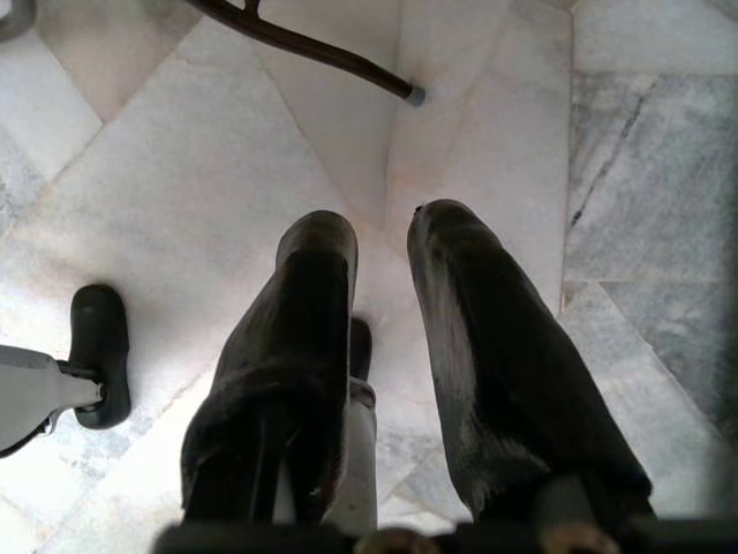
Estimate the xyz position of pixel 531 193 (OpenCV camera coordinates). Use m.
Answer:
(0.230, -0.109, 0.654)

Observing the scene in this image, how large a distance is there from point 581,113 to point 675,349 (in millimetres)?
364

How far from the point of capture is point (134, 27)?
2.074ft

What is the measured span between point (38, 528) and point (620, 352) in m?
0.873

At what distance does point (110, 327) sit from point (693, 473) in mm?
850

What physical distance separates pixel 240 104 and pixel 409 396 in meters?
0.471

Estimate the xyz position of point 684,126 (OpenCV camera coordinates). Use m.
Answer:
(0.455, -0.207, 0.659)

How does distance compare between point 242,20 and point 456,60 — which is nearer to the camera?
point 242,20

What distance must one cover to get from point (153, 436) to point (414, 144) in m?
0.552

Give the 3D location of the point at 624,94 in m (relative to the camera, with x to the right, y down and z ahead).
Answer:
(0.366, -0.252, 0.656)

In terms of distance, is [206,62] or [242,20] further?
[206,62]

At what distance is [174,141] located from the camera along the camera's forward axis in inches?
25.06

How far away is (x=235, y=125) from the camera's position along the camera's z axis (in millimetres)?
637

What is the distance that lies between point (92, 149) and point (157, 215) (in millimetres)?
128

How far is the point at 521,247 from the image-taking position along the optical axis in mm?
654

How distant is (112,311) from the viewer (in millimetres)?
614

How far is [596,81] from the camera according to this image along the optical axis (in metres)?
0.654

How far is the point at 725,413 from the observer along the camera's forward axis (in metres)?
0.661

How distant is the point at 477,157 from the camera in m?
0.649

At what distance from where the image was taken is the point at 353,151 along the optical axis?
2.106 feet

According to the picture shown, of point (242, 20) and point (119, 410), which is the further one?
point (119, 410)
